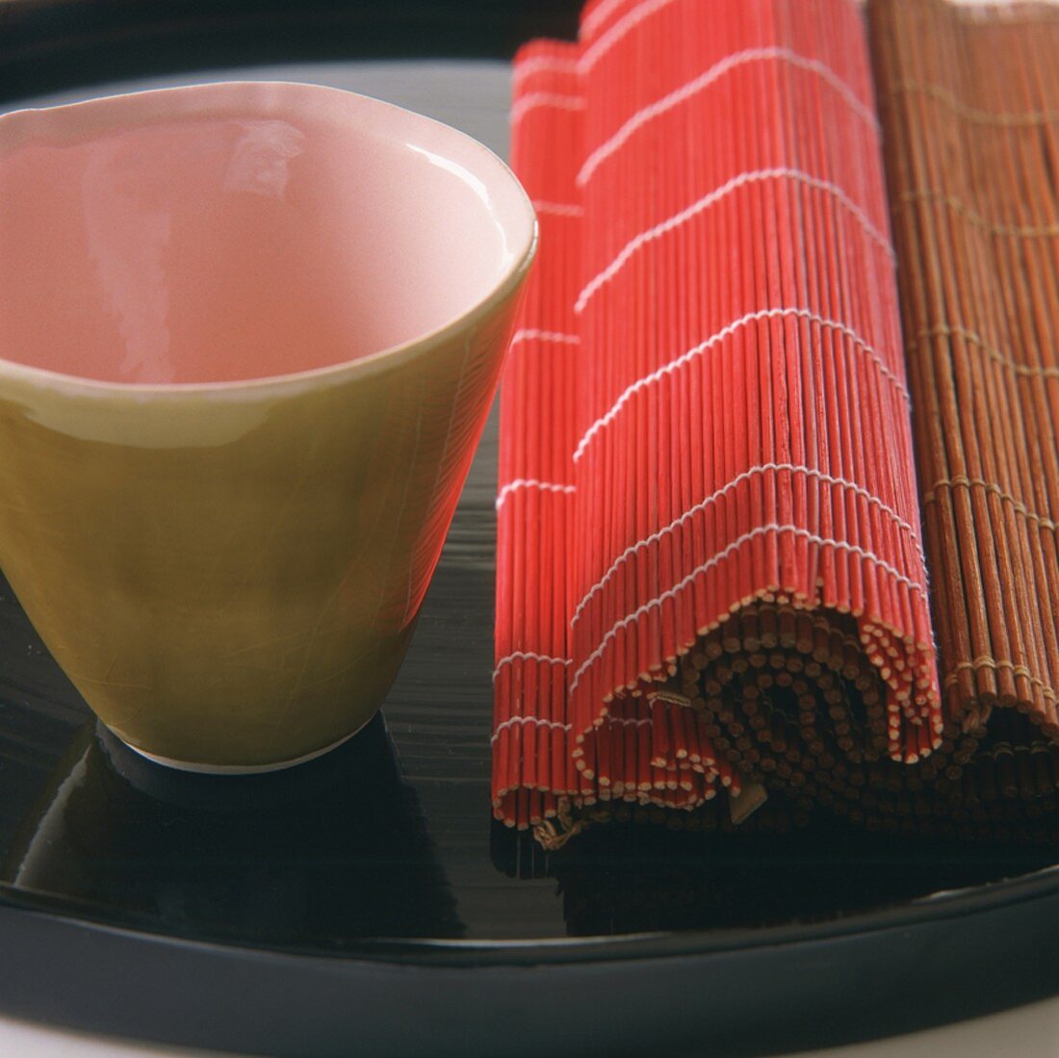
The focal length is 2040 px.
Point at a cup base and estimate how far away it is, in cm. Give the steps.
Location: (241, 767)
Edge pixels: (122, 743), (370, 722)
Size in pixels = sqrt((370 - 122)**2 + (743 - 722)**2) = 249 px
Real size ~ 4.3 cm
Depth = focal length * real size / size in pixels = 2040 * 4.3 / 249 = 35.2 cm
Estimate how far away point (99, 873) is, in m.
0.334
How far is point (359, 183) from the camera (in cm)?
37.6
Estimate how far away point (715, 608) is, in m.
0.321
